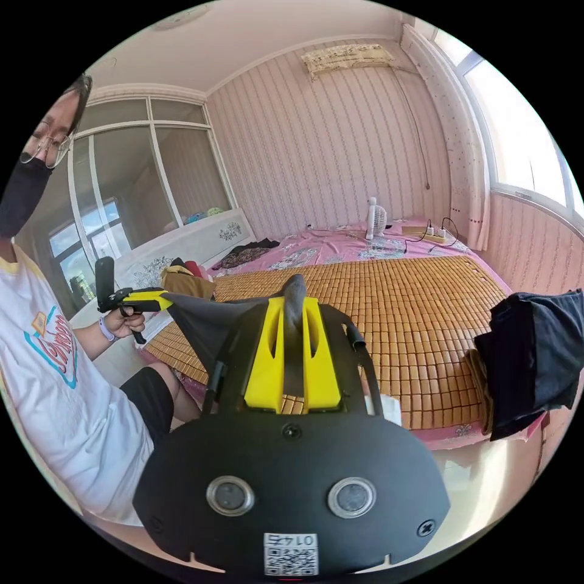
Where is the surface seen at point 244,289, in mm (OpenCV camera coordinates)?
(-299, -49, 1022)

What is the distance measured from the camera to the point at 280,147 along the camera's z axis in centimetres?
156.1

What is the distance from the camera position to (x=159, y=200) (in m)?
1.295

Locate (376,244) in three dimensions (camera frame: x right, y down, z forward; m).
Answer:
(0.589, -0.374, 1.085)

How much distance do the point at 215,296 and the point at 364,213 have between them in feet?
5.892

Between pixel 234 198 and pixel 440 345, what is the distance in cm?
268.2

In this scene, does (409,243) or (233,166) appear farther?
(233,166)

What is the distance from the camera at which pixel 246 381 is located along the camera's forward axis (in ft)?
0.212

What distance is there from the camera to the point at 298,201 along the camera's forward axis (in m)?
1.936

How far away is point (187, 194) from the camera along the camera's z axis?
5.534 ft

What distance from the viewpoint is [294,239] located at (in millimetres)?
1786

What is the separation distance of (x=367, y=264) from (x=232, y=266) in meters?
1.201

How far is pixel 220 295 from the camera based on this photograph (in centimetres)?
104.6

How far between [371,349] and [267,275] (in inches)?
33.43

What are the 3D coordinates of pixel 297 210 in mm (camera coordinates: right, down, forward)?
(63, -1111, 2013)

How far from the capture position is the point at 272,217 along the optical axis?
7.134 feet

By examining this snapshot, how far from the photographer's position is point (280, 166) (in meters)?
1.715

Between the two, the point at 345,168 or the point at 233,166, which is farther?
the point at 233,166

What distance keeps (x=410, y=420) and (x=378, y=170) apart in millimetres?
2098

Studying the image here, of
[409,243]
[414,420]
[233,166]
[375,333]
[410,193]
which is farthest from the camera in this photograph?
[233,166]

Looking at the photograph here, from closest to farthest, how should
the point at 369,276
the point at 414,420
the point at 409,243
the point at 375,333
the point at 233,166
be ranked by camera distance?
the point at 414,420
the point at 375,333
the point at 369,276
the point at 409,243
the point at 233,166

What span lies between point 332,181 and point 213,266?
164.4 cm

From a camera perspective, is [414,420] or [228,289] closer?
[414,420]
